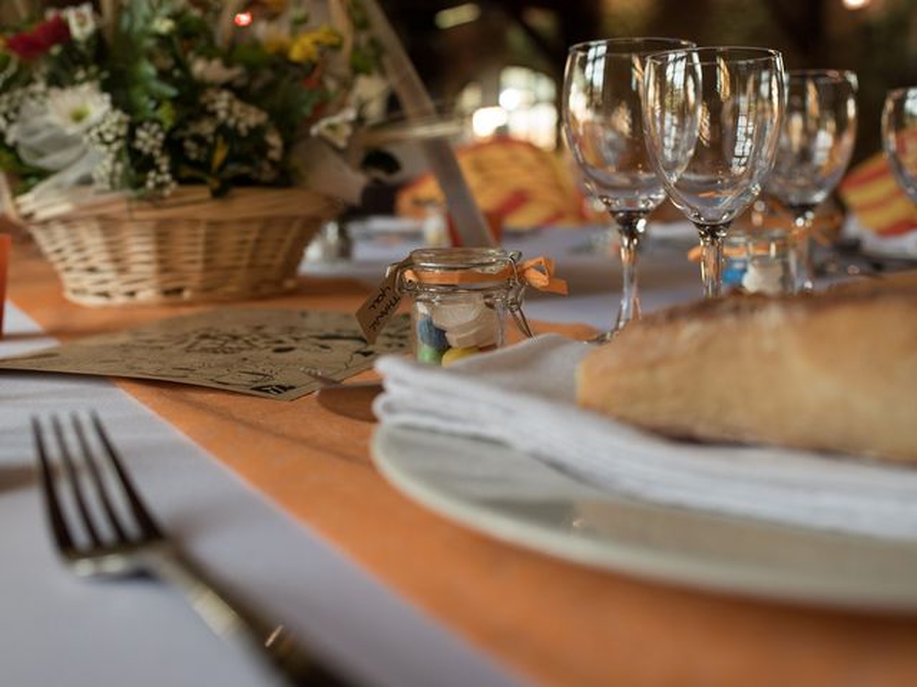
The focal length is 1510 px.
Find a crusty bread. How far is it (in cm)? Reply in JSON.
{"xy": [773, 369], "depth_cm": 48.0}
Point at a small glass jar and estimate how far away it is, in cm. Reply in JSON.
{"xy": [462, 301], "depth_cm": 66.4}
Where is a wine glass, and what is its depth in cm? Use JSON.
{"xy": [613, 142], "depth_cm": 71.5}
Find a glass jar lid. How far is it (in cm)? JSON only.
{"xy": [462, 268], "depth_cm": 65.6}
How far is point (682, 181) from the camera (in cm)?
65.3
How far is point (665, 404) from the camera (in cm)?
49.7
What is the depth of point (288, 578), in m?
0.469
